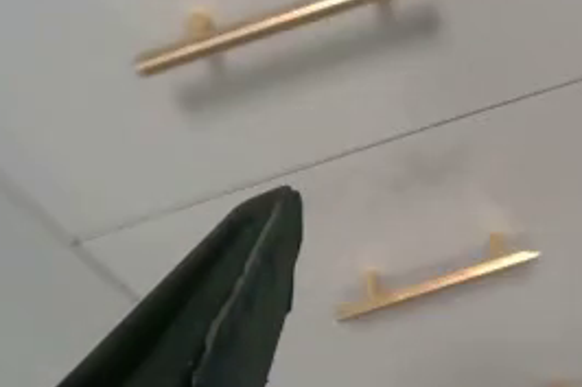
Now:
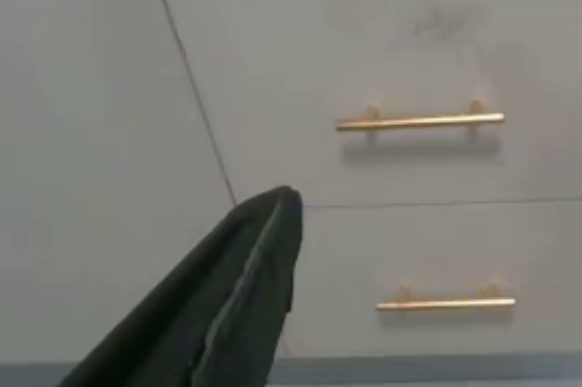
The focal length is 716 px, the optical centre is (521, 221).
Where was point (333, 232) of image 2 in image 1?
[362, 385]
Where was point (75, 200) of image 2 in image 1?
out of view
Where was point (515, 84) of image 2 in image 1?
[532, 203]
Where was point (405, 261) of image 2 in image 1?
[449, 384]
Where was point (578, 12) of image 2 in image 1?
out of view
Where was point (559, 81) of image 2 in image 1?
out of view
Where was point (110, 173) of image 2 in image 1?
out of view
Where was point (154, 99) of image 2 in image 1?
hidden
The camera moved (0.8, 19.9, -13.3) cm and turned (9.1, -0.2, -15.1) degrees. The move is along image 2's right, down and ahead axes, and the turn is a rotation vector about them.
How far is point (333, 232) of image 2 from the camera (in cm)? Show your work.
In image 1: (362, 385)
Lens distortion: small
Without the rotation = (362, 385) rotated by (-9.1, 0.2, 15.1) degrees = (303, 459)
Parallax in y = 459 - 232 = 227 px
Pixels from centre = 459 - 221 = 238 px
Depth = (focal length × move down - pixels from centre × move ahead) / parallax = (716 × 19.9 - 238 × (-13.3)) / 227 = (14248.4 - (-3165.4)) / 227 = 17413.8 / 227 = 76.7 cm
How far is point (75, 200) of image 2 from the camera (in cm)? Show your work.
In image 1: out of view, so can't triangulate
Estimated depth ≈ 73.3 cm
